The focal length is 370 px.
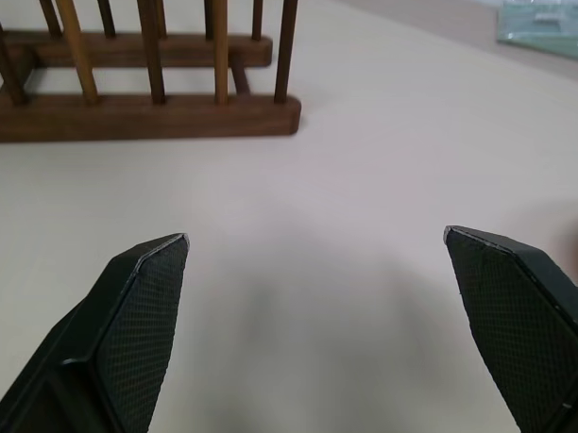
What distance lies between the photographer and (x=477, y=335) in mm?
87

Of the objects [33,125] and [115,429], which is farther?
[33,125]

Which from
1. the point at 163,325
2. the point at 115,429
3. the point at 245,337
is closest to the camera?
the point at 115,429

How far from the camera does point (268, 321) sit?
142mm

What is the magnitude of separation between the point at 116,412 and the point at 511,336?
0.074 m

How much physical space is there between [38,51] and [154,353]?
0.295 meters

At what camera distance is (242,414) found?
11.2cm

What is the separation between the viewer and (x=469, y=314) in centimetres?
9.1

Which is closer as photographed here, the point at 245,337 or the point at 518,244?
the point at 518,244

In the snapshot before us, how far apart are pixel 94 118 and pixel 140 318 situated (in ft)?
0.620

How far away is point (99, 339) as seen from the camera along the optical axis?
5.7 cm

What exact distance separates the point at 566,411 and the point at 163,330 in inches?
3.00

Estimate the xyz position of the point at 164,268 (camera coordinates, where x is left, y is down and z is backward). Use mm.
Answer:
(28, 12, -84)

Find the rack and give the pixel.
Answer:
(148, 88)

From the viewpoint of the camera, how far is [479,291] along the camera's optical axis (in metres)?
0.086

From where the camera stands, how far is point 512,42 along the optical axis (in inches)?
17.28

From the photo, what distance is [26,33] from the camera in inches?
10.87

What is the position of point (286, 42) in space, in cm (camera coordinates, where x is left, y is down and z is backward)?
(0.1, -10.0, -21.4)
